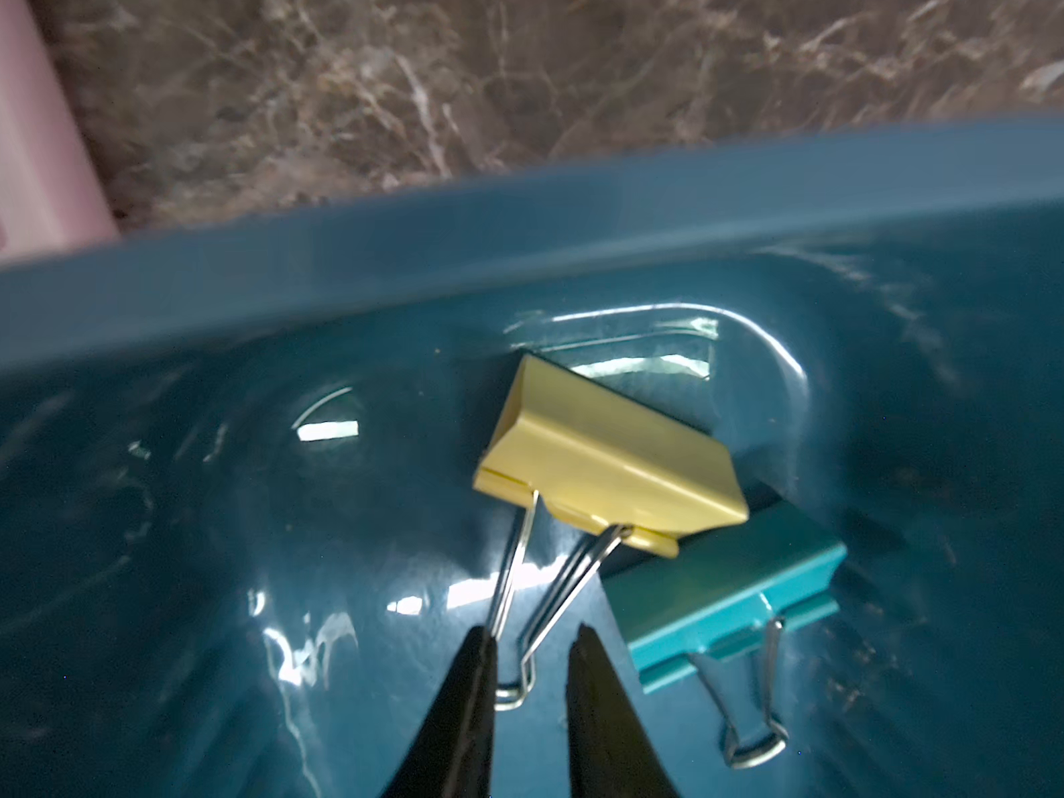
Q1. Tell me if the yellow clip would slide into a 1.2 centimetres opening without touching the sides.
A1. no

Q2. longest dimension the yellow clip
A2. 5.2 centimetres

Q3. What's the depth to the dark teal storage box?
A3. 10.0 centimetres

